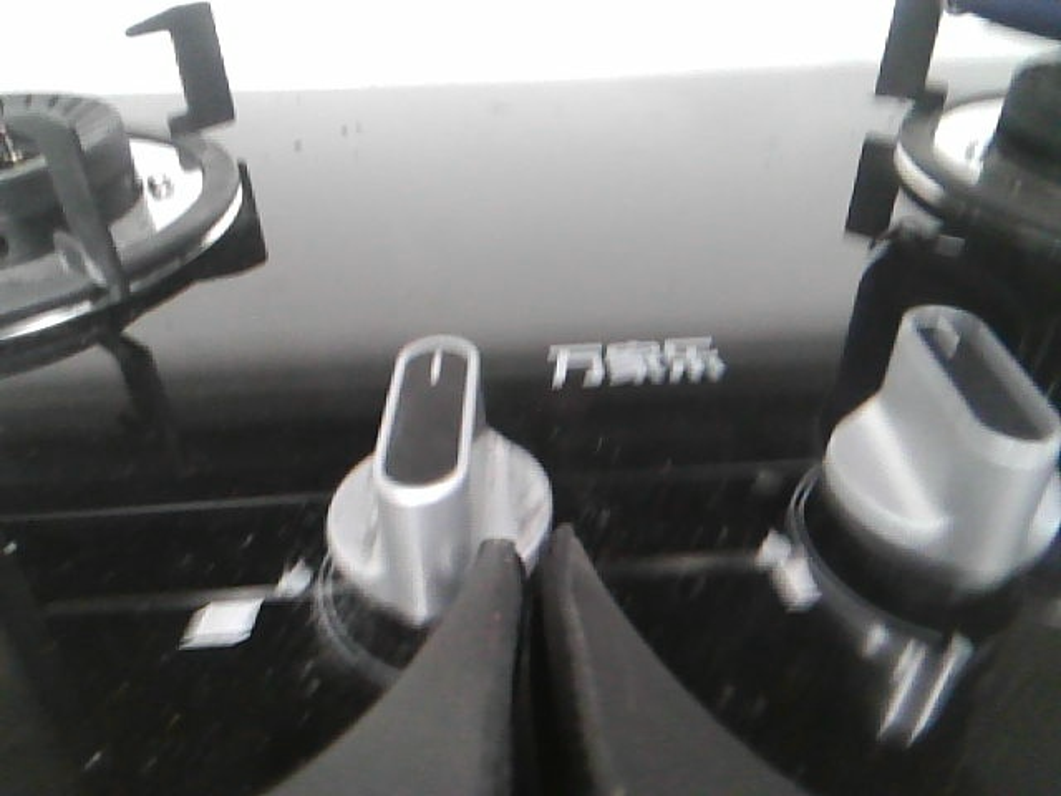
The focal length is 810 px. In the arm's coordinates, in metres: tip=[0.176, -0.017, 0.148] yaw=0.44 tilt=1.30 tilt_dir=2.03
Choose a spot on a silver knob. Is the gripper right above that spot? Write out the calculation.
Silver knob: pixel (443, 485)
Going straight down, the gripper lands at: (534, 742)
Gap right in the picture ≈ -0.013 m
Gap up in the picture ≈ 0.019 m
Picture right, in the arm's axes = (cos(yaw), sin(yaw)) = (cos(0.44), sin(0.44)) = (0.905, 0.426)
Picture up, in the arm's axes = (-sin(yaw), cos(yaw)) = (-0.426, 0.905)
Move = gap right × picture right + gap up × picture up = -0.013 × (0.905, 0.426) + 0.019 × (-0.426, 0.905) = (-0.020, 0.012) m
Goal = tip + move = (0.176, -0.017) + (-0.020, 0.012) = (0.156, -0.005) m
Length of the move = √((-0.020)² + 0.012²) = 0.023 m
Lined up (within 0.02 m)? 0.023 ≥ 0.02, so no
